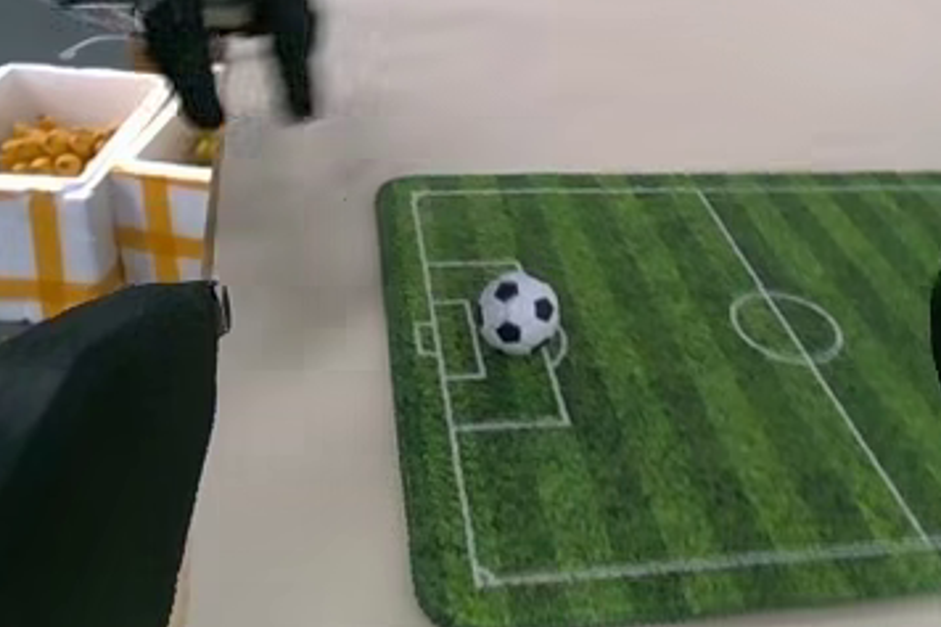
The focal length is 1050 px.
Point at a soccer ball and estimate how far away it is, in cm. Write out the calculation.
Position in the image: (519, 308)
Edges: (519, 273), (519, 355)
Size in the image = 355 - 273 = 82 px
Actual size: about 2.2 cm
Distance from the camera = focal length * actual size / size in the image = 1050 * 2.2 / 82 = 28.2 cm
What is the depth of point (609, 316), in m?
0.309
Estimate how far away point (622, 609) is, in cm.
21.5
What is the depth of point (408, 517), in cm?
23.4
